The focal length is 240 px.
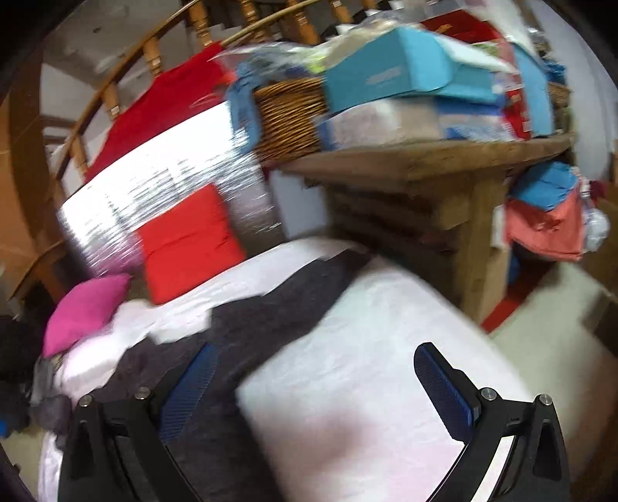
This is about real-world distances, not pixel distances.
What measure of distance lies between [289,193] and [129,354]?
0.880m

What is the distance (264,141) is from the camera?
21.66 inches

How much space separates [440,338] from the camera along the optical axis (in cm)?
30.9

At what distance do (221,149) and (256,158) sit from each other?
14.8 centimetres

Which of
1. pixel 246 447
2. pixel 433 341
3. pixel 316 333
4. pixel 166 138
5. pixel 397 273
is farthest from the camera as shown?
pixel 166 138

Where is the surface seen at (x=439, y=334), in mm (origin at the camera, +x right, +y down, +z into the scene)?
(193, 96, 316)

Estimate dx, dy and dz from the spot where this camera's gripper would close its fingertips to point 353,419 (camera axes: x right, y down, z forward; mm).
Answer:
(48, 142, 114)

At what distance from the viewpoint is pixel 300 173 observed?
24.59 inches

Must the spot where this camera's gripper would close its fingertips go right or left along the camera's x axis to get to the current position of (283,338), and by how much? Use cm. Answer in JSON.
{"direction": "left", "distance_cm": 4.7}

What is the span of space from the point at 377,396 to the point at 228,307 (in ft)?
0.945

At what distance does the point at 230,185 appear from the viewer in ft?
2.924

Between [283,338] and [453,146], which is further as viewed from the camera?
[283,338]

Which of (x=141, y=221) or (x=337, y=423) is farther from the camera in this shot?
(x=141, y=221)

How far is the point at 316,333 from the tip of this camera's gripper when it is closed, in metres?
0.267

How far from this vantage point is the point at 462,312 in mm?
475

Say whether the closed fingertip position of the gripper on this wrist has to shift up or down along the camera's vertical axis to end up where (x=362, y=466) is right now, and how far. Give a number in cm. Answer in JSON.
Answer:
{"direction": "down", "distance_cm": 17.3}

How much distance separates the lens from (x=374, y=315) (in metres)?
0.387

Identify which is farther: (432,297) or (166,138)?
(166,138)

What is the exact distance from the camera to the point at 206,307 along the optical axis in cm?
56.0

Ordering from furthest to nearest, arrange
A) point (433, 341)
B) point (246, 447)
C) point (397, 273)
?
1. point (397, 273)
2. point (433, 341)
3. point (246, 447)

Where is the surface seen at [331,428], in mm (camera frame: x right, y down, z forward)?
(23, 188, 241)

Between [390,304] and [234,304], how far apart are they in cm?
28.1

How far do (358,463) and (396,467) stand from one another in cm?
4.2

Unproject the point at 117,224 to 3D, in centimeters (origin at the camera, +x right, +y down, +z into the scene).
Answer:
(-86.5, -20.6, 77.5)

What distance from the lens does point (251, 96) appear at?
463mm

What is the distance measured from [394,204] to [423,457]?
0.666m

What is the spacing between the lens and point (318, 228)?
1.138 metres
